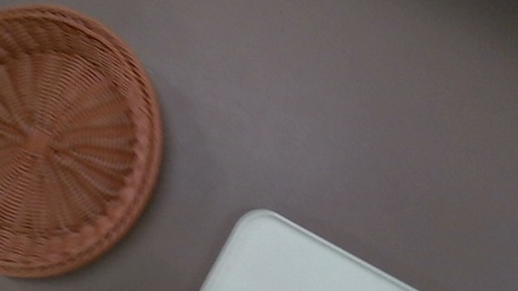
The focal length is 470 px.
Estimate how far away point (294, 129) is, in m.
0.54
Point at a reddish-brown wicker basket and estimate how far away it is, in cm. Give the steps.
Position in the image: (33, 127)
Edge pixels: (32, 6), (32, 275)
Size in the image = 275 - 6 = 269 px
True size: about 28.9 cm
Distance = focal length * true size / size in the image = 470 * 28.9 / 269 = 50.5 cm
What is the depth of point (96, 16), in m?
0.56
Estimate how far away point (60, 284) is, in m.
0.55
